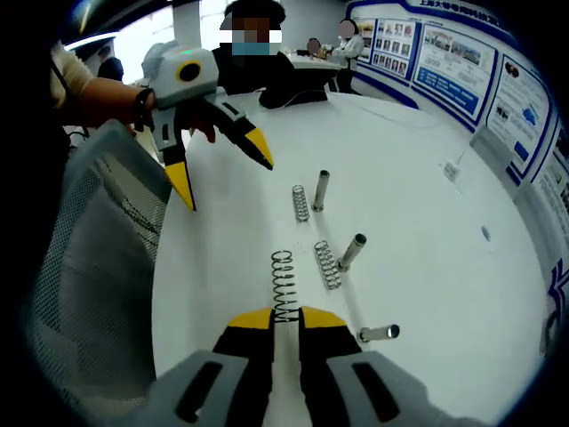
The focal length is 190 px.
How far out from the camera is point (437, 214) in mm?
251

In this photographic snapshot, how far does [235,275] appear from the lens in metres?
0.19

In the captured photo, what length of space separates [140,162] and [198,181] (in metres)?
0.10

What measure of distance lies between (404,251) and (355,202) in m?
0.10

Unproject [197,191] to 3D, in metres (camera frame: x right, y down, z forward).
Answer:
(-0.136, -0.042, 0.258)

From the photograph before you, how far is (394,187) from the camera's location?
28.2 centimetres

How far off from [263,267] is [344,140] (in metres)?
0.31

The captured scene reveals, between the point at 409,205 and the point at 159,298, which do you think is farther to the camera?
the point at 409,205

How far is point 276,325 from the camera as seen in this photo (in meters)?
0.16

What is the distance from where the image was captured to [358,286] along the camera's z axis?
0.18m

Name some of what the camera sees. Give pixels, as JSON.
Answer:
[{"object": "person", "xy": [253, 53]}]

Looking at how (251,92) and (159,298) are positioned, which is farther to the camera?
(251,92)

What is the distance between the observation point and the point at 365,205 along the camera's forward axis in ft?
0.83

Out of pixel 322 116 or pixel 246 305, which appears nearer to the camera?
pixel 246 305

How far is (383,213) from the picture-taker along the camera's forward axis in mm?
245

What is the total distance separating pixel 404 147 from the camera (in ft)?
1.24

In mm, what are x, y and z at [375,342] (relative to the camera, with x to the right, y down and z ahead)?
(90, 125, 147)

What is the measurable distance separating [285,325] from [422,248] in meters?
0.21
